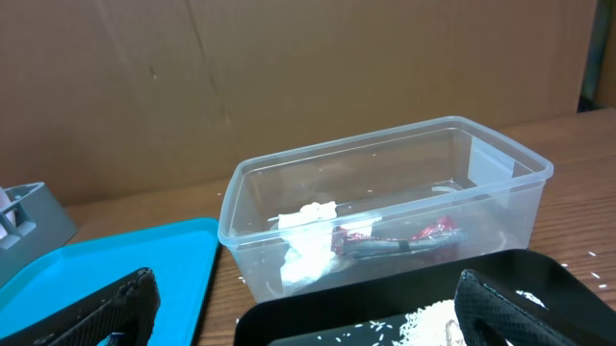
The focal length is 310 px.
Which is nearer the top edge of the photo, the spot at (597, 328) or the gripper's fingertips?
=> The gripper's fingertips.
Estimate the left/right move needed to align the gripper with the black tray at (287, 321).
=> Left 0.7 in.
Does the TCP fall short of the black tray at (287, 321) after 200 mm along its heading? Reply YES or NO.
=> NO.
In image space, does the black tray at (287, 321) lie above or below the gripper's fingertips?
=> Below.
